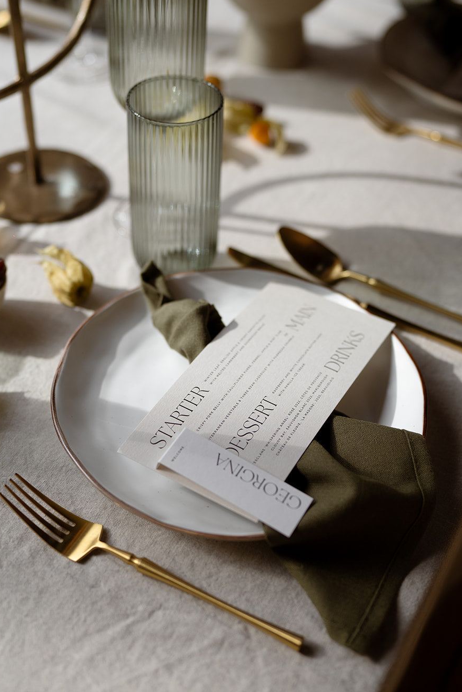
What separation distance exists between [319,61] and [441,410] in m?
0.70

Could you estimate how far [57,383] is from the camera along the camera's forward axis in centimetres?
56

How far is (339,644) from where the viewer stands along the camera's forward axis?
0.45 metres

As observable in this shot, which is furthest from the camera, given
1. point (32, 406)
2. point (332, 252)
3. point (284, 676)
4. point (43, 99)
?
point (43, 99)

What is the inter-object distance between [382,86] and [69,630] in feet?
2.93

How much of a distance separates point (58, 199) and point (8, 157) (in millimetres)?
115

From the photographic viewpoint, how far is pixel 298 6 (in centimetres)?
96

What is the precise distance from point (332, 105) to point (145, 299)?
0.52 metres

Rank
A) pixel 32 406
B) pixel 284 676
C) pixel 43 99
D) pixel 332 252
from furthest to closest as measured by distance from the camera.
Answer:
pixel 43 99
pixel 332 252
pixel 32 406
pixel 284 676

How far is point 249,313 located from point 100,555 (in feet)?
0.78

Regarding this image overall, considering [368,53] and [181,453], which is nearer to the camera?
[181,453]

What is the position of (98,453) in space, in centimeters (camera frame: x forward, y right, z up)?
(52, -10, -8)

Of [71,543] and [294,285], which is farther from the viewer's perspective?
[294,285]

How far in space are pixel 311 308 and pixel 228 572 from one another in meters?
0.25

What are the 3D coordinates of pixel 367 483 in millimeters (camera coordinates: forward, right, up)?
(473, 93, -94)

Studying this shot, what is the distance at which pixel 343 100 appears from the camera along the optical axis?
101 centimetres

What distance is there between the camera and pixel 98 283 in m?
0.71

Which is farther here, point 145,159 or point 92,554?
point 145,159

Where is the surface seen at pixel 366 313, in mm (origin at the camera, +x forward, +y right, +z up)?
(618, 122, 30)

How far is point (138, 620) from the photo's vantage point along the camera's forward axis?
0.46 metres

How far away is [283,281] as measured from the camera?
654mm

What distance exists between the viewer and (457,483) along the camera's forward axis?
1.80 ft

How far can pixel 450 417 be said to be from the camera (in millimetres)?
602
